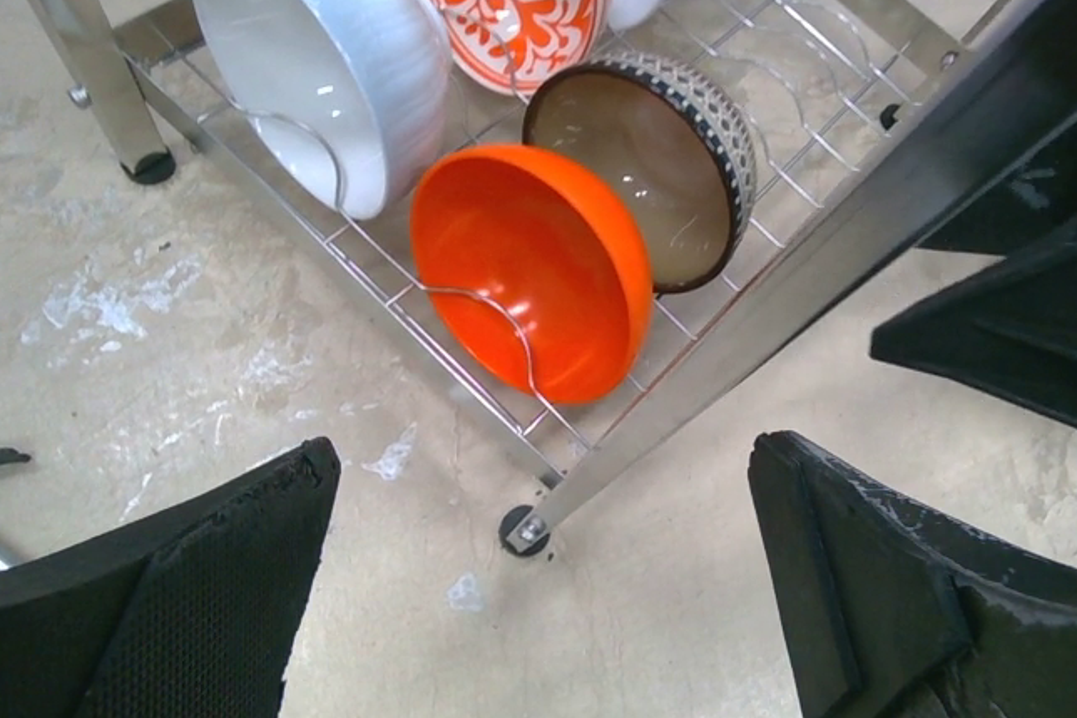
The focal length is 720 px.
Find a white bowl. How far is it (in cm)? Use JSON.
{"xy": [325, 27], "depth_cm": 24.2}
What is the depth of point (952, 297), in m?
0.23
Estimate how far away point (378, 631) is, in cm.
30.8
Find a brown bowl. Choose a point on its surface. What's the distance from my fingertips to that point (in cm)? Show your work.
Where the fingertips would meet: at (556, 448), depth ≈ 14.8 cm
Brown bowl: at (629, 111), depth ≈ 30.6 cm
Forward = object depth − fingertip depth = 30.6 − 14.8 = 15.8 cm
Right of the fingertips ≈ 2.3 cm
Down from the fingertips ≈ -11.7 cm
Distance = √(forward² + right² + down²) = √(15.8² + 2.3² + (-11.7)²) = 19.8 cm
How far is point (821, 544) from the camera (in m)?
0.12
